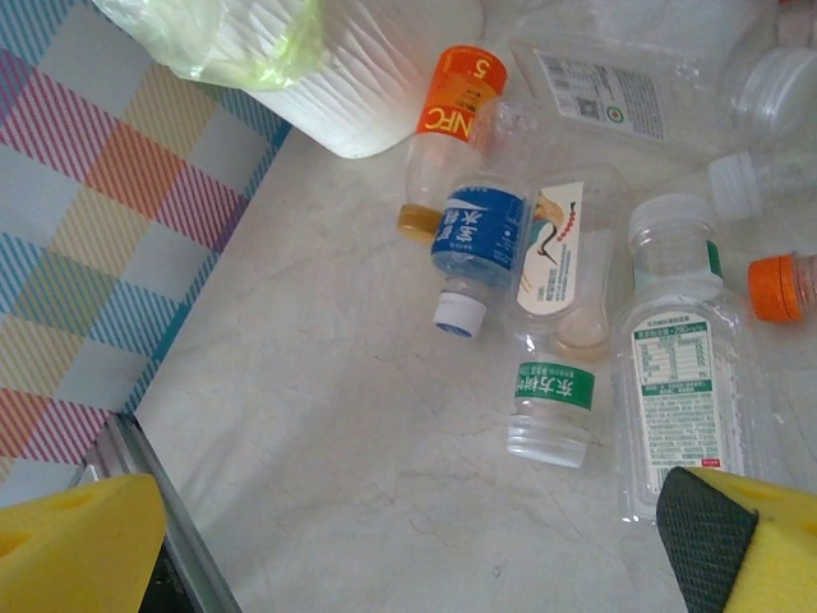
Which has less clearance from the photo's bottom edge, the taller bottle at (469, 75) or the blue-labelled bottle at (475, 248)?
the blue-labelled bottle
If the taller bottle at (469, 75) gets picked up only if it is not farther from the camera than the orange-labelled bottle at (784, 280), does the taller bottle at (469, 75) get picked up?
no
Turned upside down, would this picture show the blue-labelled bottle at (475, 248) on the gripper's right?
no
Sweeping upward from the bottom border of the picture, would the taller bottle at (469, 75) be reached before the orange-labelled bottle at (784, 280)?
no
If a vertical line swept across the image from left to right, which would it hit last: the orange-labelled bottle at (784, 280) or the taller bottle at (469, 75)?
the orange-labelled bottle
Would a small move of the gripper to the camera's left take it farther from the orange-labelled bottle at (784, 280)?
yes
